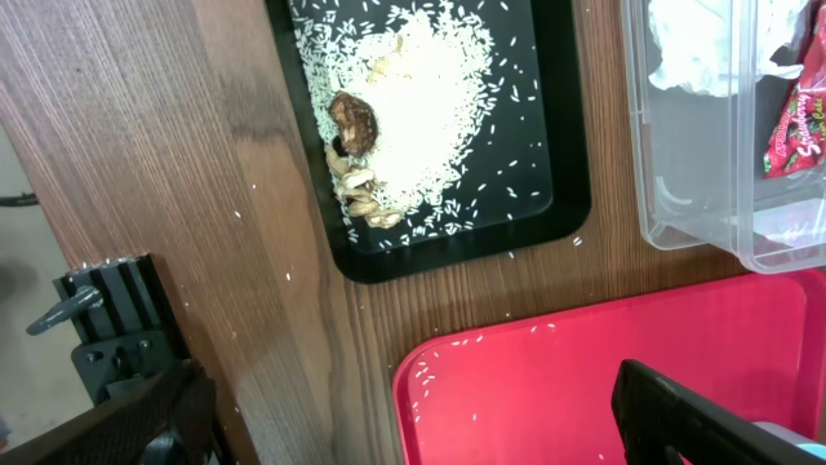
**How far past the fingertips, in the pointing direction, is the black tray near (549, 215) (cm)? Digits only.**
24.1

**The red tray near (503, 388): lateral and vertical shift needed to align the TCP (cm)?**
right: 8.2, then down: 22.1

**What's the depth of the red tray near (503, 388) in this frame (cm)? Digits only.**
38.0

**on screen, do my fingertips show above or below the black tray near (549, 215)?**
below

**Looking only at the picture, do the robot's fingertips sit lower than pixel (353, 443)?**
no

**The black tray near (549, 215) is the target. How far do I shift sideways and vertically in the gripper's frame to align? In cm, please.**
right: 11.0, then down: 6.3

